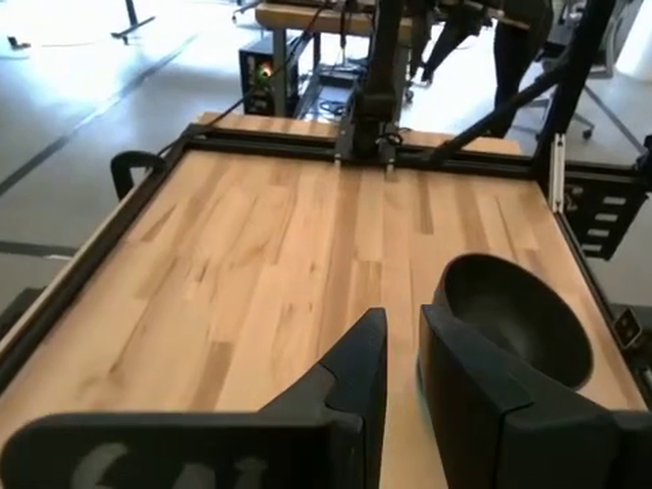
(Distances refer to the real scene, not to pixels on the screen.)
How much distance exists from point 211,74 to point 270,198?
130.22 inches

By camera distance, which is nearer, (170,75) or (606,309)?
(606,309)

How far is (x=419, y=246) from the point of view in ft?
2.348

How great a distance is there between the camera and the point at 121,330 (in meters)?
0.565

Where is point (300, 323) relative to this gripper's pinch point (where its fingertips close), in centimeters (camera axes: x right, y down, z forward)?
(-5.0, 8.4, 47.4)

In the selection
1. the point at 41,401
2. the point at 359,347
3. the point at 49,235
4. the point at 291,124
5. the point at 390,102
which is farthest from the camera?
the point at 49,235

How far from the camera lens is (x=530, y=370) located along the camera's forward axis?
68mm

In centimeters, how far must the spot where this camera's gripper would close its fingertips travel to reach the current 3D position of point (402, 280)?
55.4

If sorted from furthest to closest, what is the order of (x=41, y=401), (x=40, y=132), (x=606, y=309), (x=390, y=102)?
(x=40, y=132) > (x=390, y=102) > (x=606, y=309) > (x=41, y=401)

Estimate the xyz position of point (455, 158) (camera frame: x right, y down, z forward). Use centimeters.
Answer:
(27.9, -18.5, 92.7)

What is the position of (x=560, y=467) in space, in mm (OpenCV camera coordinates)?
(24, 23, 43)

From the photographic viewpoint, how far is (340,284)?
64.1 centimetres

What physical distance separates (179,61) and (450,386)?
14.229 ft

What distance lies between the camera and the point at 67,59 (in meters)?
3.816

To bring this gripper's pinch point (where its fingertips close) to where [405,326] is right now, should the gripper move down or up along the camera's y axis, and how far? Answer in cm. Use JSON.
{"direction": "down", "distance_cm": 9.0}

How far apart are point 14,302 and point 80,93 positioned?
2.811 metres

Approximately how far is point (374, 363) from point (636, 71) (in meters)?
5.273

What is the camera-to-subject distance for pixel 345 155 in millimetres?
904

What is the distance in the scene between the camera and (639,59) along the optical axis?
3.978 m

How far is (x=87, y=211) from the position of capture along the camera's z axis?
2.211 meters

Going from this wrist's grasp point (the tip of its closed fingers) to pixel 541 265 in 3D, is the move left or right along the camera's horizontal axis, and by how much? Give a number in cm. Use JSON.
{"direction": "right", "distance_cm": 33.2}

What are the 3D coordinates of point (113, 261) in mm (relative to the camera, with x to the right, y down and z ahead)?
(-308, 25, 665)

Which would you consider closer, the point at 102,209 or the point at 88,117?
the point at 102,209

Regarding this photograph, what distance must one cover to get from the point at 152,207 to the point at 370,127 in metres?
0.429

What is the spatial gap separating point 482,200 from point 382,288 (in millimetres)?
331

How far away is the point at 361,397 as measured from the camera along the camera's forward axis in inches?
2.43

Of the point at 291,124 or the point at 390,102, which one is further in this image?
the point at 291,124
